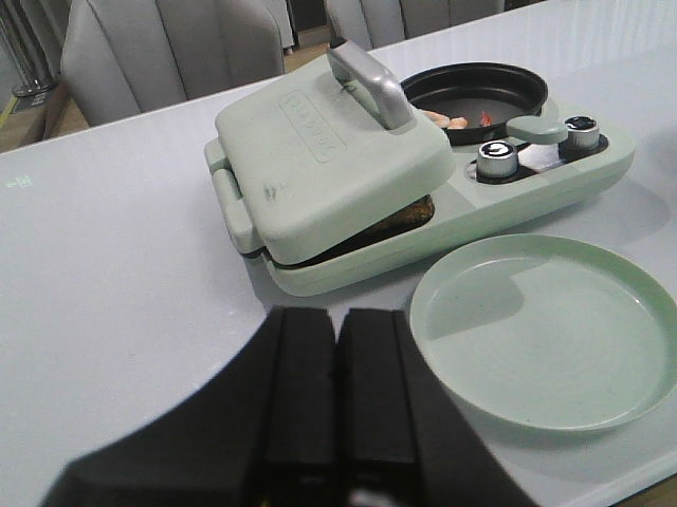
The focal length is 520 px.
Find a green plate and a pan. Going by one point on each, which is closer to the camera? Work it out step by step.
Green plate: pixel (548, 332), depth ≈ 38.3 cm
Pan: pixel (482, 90), depth ≈ 60.7 cm
Compare the depths: 38.3 < 60.7
Closer to the camera: green plate
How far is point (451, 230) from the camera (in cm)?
42.9
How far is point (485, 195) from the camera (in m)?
0.437
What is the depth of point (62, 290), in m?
0.522
